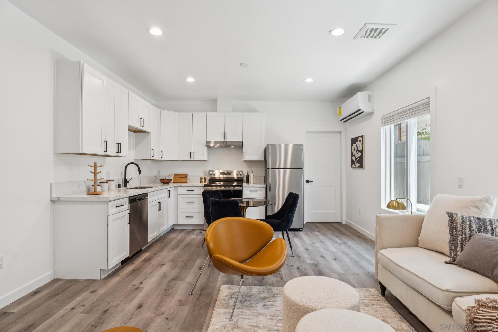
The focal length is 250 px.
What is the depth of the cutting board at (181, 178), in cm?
566.1
